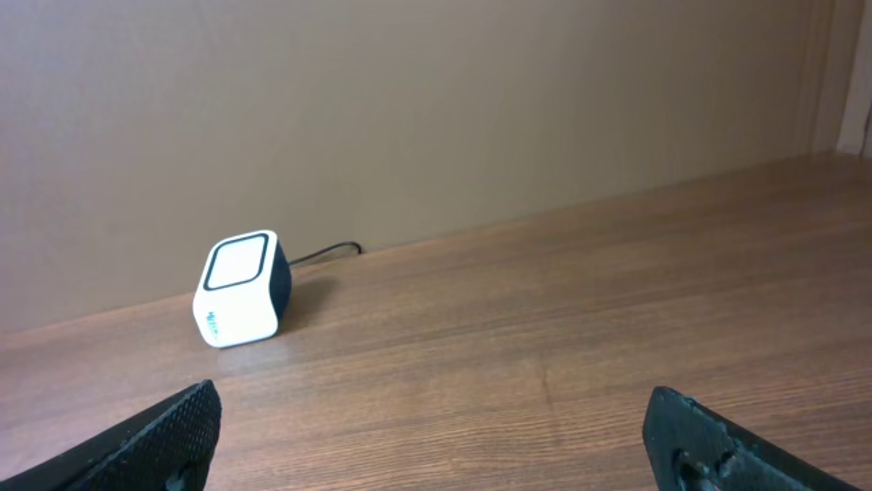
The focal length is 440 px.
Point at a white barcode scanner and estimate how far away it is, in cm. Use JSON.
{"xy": [243, 288], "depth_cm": 48.1}
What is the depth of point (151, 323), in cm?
59.7
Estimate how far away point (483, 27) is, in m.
0.521
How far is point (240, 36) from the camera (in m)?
0.516
